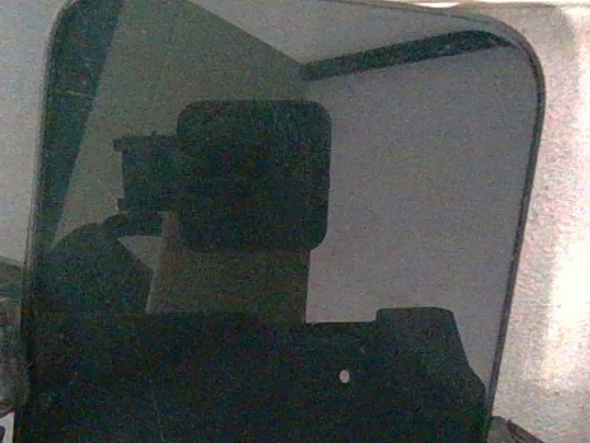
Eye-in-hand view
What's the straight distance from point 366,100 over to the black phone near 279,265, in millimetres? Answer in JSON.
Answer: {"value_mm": 27}
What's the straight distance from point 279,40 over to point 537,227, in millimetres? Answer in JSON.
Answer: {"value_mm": 49}
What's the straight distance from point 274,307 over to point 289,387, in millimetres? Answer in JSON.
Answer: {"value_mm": 12}
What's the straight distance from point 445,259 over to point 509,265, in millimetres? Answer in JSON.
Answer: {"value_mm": 10}
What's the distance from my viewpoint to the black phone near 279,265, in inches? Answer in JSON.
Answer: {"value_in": 3.4}
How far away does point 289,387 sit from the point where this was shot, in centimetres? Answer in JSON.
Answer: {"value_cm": 8.8}
